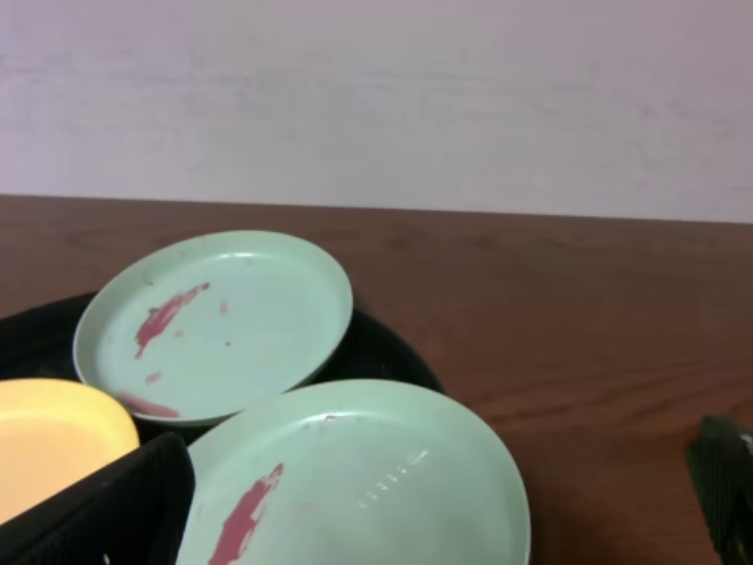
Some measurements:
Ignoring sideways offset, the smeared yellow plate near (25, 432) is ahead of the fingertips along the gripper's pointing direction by 15 cm.
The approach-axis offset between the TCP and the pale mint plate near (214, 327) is 24 cm.
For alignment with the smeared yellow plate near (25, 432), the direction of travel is left.
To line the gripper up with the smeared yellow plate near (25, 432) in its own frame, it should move 23 cm to the left and 13 cm down.
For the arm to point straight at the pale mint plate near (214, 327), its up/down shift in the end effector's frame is 11 cm down.
